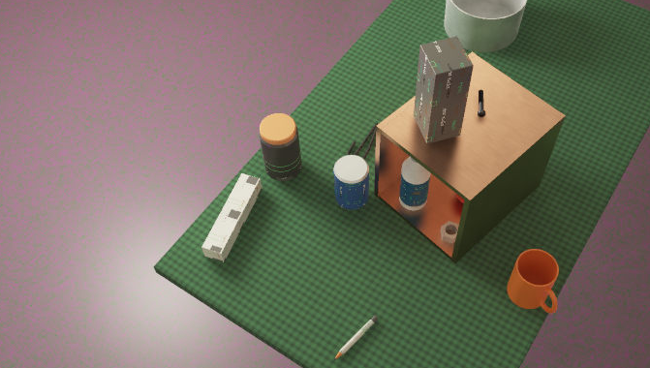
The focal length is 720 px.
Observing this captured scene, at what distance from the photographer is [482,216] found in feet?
4.62

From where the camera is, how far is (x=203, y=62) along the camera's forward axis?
289.9 cm

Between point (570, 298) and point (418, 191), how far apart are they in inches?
40.72

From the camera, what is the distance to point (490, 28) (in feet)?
5.72

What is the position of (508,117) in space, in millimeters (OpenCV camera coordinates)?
(356, -129, 1383)

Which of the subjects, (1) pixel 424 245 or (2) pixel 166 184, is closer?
(1) pixel 424 245

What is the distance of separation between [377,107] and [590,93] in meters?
0.52

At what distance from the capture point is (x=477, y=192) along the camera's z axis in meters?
1.29

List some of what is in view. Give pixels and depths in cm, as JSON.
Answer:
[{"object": "bottle", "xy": [414, 185], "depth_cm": 146.6}, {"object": "box", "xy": [442, 89], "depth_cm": 123.2}, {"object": "pot", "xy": [479, 0], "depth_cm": 191.5}, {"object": "jar", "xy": [280, 146], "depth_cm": 150.7}]

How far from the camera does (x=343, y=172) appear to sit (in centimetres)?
148.9

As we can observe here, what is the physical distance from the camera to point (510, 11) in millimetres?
1883

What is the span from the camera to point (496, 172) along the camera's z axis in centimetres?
131.1

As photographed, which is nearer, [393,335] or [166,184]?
[393,335]

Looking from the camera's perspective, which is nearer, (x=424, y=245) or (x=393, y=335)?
(x=393, y=335)

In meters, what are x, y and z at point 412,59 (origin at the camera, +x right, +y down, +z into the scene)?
(0.221, -0.315, 1.809)

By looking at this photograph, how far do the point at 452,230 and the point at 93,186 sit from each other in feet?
5.02

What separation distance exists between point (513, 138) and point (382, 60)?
1.819 feet

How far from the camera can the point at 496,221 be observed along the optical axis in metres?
1.51
